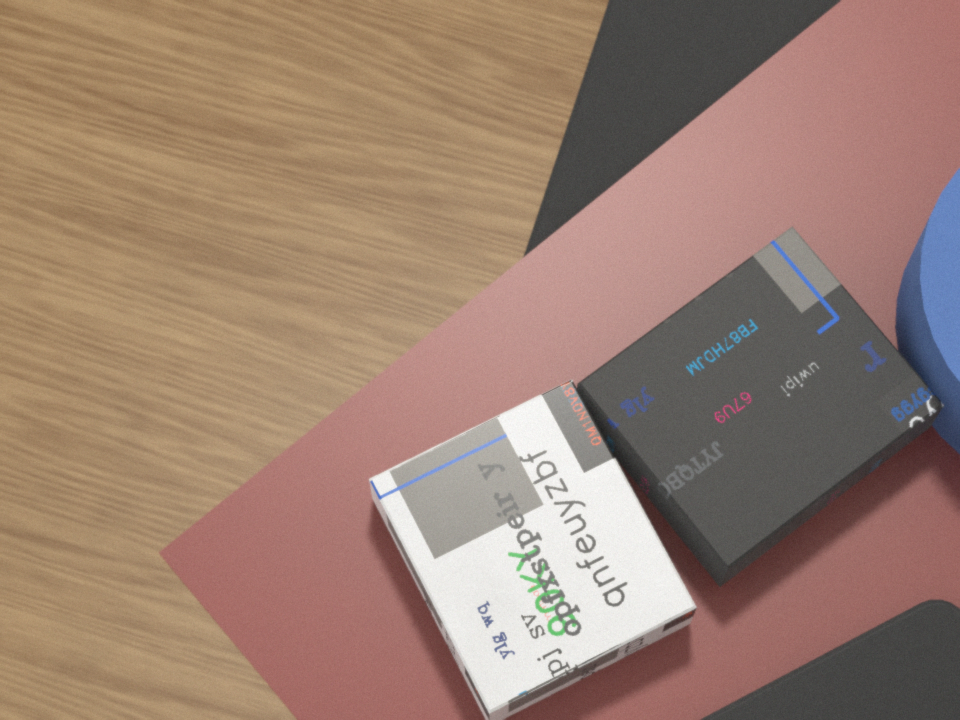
Q1. For the log: distance between the surface at <350, 160> and the box near <757, 405>?
A1. The box near <757, 405> lies at a distance from the surface at <350, 160> of about 0.986 m.

Q2. If I'm looking through this camera, how far away is the box near <757, 405>?
A2. From the lens, the box near <757, 405> is about 0.755 m away.

Q3. i need the depth for the surface at <248, 639>
A3. In camera coordinates, the surface at <248, 639> has a depth of 0.761 m.

Q4. In terms of depth, which comes first from the camera: the surface at <11, 256> or the surface at <625, 544>?
A4. Of the surface at <11, 256> and the surface at <625, 544>, nearest the camera position is the surface at <625, 544>.

